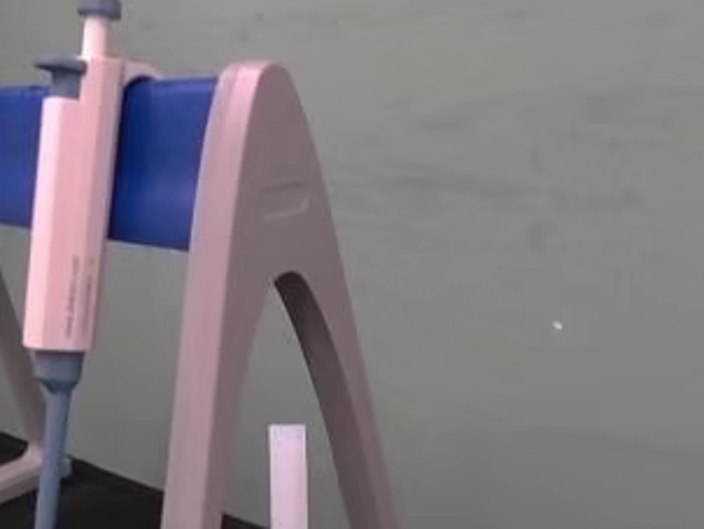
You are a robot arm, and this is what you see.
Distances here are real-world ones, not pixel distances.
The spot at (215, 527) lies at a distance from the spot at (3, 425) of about 94 cm.
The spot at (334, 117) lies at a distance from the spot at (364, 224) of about 9 cm.
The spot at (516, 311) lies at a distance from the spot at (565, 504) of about 16 cm.
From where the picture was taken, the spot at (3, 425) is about 118 cm away.
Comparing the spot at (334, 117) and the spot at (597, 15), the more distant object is the spot at (334, 117).
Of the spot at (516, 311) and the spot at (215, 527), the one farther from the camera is the spot at (516, 311).
